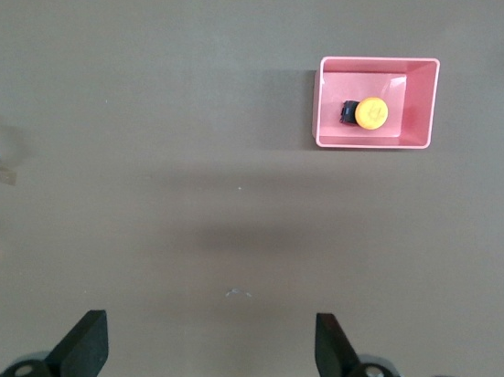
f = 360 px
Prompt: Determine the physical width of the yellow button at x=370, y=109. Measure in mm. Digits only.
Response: 39

